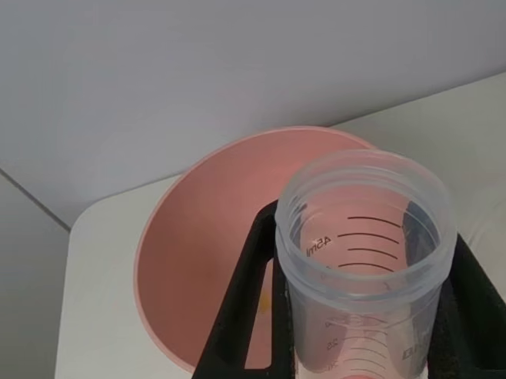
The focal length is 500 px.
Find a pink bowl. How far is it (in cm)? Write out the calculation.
Position in the image: (199, 224)
Edges: (144, 324), (304, 127)
Apparent size = √((304 - 144)² + (324 - 127)²) = 254 px
Real size ≈ 13.7 cm
Distance from the camera = focal length × real size / apparent size = 500 × 13.7 / 254 = 27.0 cm
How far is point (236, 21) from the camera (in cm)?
29.9
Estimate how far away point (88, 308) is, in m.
0.35
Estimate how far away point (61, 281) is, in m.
0.47
